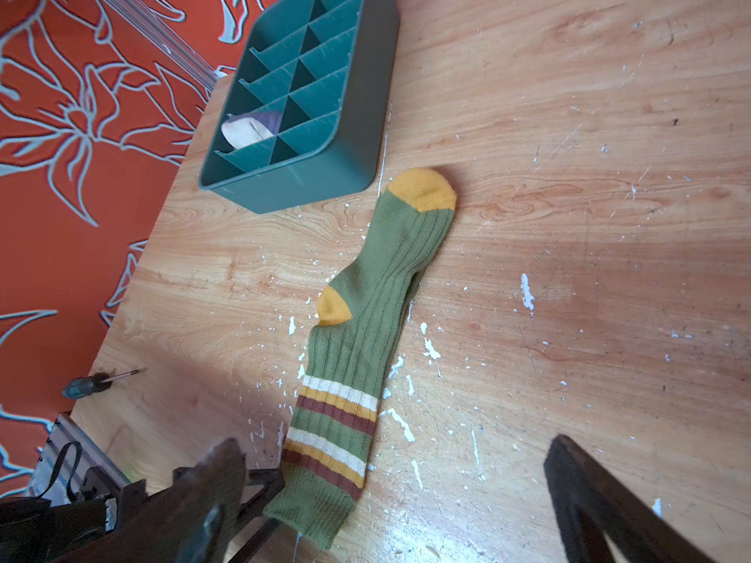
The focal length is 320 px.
Which direction would be a mistaken instruction for sliding from the purple sock seen at (249, 129) over to the olive green sock seen at (371, 301) in this image, right or left?
left
If the arm picks up the purple sock seen at (249, 129) and sets it down on the olive green sock seen at (371, 301), is its sideways motion in the image rightward?
yes
